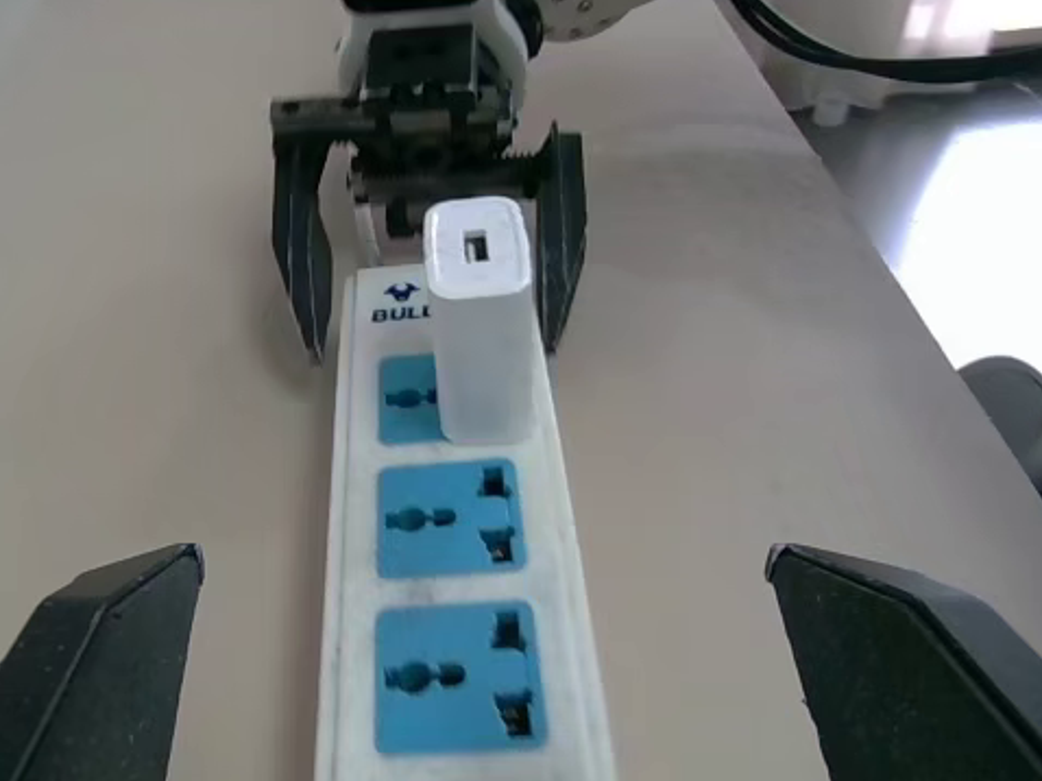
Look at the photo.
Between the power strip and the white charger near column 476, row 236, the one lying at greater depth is the white charger.
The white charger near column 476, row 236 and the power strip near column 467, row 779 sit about 12.0 centimeters from each other.
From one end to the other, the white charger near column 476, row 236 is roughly 5.7 centimeters.
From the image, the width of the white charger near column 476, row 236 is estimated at 2.2 centimeters.
